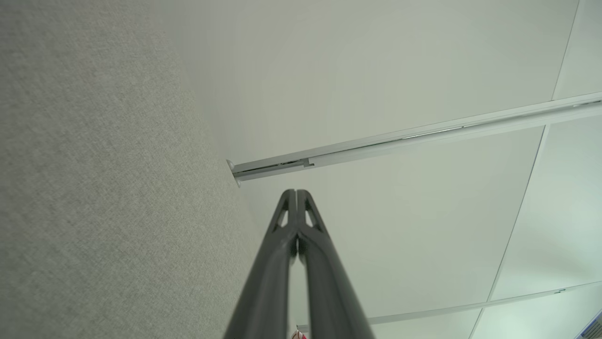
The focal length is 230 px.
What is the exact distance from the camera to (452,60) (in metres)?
0.605

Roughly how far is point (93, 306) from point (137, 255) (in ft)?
0.141

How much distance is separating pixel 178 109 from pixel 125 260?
0.625 feet

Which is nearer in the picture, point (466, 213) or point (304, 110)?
point (304, 110)

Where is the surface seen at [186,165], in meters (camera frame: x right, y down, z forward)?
(-0.134, -0.017, 0.271)

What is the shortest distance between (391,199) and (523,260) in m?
0.745

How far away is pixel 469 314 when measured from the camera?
4.053 ft

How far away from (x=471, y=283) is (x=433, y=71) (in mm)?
1063

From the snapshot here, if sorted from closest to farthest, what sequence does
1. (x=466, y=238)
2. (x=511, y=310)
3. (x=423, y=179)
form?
(x=423, y=179) < (x=466, y=238) < (x=511, y=310)

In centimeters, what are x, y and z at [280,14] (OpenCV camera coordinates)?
(-5.0, -40.4, 55.4)

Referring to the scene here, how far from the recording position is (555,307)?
3.927 ft

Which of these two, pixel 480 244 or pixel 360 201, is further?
pixel 480 244

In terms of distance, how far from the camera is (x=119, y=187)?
0.172 m

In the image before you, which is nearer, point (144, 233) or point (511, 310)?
point (144, 233)

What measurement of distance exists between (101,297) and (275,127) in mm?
615

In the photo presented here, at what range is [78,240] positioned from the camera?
5.36 inches

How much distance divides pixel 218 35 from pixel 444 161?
778 millimetres

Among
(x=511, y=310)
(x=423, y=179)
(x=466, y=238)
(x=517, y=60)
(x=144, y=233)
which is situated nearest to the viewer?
(x=144, y=233)

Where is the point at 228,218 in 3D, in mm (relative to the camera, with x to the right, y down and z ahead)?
(-110, 57, 351)

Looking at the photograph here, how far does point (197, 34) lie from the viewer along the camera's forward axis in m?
0.575

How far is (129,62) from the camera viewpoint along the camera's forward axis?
8.48 inches

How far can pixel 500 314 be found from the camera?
1.237m

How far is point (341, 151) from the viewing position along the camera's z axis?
75.4cm
